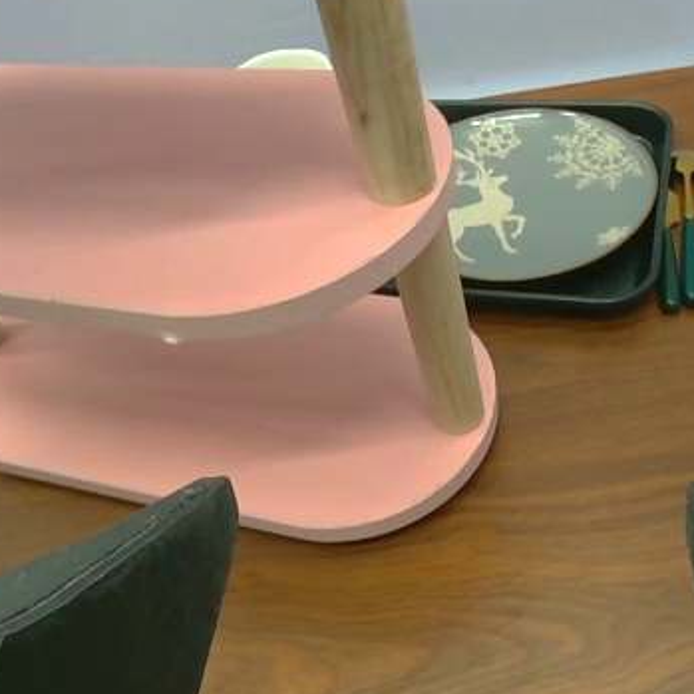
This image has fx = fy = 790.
The gripper needs to line up with the dark tray at (603, 287); what side-to-side move does that take? Tell me briefly.
Answer:
0.097 meters to the right or so.
